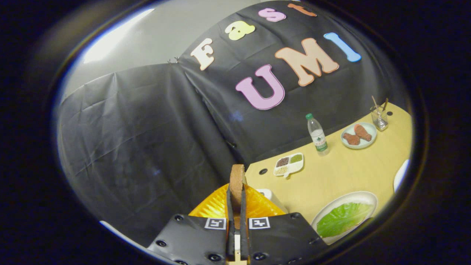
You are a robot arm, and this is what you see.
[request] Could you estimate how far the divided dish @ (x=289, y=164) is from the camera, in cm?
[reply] Roughly 58.1 centimeters
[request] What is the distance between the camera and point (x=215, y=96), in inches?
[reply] Roughly 40.8 inches
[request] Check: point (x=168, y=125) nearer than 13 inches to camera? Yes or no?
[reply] No
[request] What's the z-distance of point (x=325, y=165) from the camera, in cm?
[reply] Roughly 41.8 centimeters
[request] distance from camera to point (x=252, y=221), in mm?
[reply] Roughly 60 millimeters
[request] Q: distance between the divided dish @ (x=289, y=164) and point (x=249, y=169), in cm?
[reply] Roughly 32.8 centimeters
